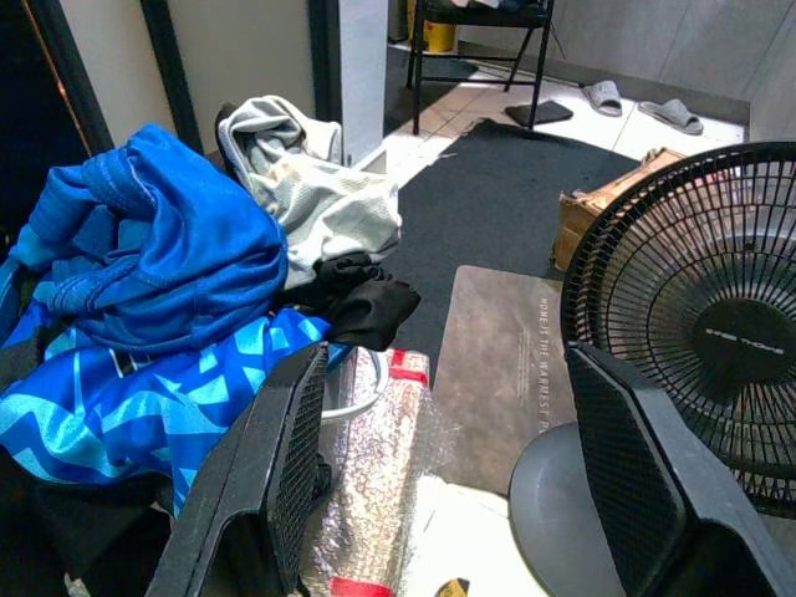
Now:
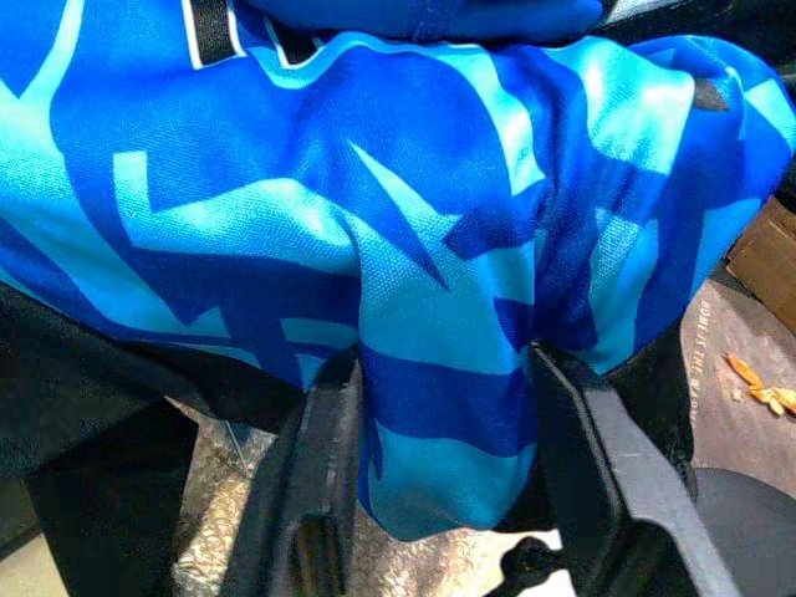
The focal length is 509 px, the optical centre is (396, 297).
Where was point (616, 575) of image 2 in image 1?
on the gripper
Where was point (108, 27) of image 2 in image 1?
[107, 396]
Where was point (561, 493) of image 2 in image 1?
on the gripper
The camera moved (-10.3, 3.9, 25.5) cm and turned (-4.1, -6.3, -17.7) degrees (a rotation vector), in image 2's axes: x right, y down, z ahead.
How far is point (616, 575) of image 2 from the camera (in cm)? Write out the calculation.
Same point in image 1: it moves with the camera, so can't triangulate
Estimated depth ≈ 7.1 cm
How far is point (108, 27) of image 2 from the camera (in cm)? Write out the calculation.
Same point in image 1: (107, 396)
Lens distortion: small
Corrected for the turn = (107, 396) rotated by (4.1, 6.3, 17.7) degrees = (168, 276)
Shift in y = 276 − 27 = 249 px
Pixels from centre = 276 − 297 = -21 px
Depth = (focal length × move down − pixels from centre × move ahead) ÷ shift = (509 × 3.9 − (-21) × 25.5) ÷ 249 = (1985.1 − (-535.5)) ÷ 249 = 2520.6 ÷ 249 = 10.1 cm
